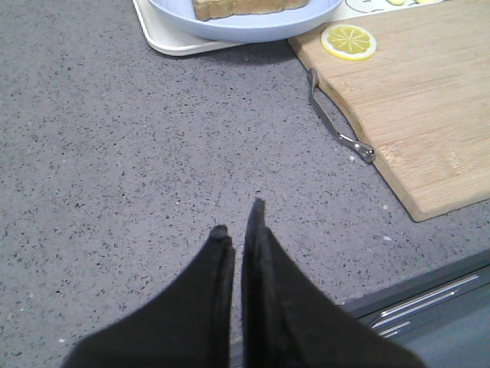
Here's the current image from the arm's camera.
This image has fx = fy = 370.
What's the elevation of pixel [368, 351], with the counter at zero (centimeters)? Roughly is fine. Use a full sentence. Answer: Pixel [368, 351] is 19 cm above the counter.
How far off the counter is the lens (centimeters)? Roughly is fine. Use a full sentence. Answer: The lens's height over the counter is 25 cm.
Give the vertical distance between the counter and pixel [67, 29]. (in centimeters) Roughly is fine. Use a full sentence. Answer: Measured up from the counter, pixel [67, 29] is at 0 cm.
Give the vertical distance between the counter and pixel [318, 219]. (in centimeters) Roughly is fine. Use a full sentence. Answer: Measured up from the counter, pixel [318, 219] is at 0 cm.
